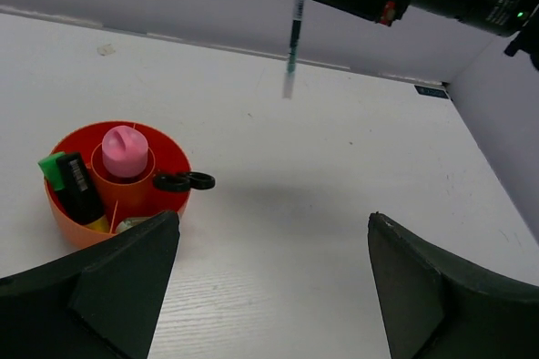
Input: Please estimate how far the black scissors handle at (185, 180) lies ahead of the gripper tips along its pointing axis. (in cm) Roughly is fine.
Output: 15
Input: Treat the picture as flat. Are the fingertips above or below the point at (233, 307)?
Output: Above
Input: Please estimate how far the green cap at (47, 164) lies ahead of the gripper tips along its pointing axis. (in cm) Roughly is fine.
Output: 15
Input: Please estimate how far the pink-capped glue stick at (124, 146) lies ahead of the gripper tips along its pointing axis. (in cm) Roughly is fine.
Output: 16
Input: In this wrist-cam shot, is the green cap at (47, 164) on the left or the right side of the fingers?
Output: left
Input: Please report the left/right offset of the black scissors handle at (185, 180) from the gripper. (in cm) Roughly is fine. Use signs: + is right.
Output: -10
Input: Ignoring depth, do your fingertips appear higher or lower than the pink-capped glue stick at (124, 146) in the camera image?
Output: Lower
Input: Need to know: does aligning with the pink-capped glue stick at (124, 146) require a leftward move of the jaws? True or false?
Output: True
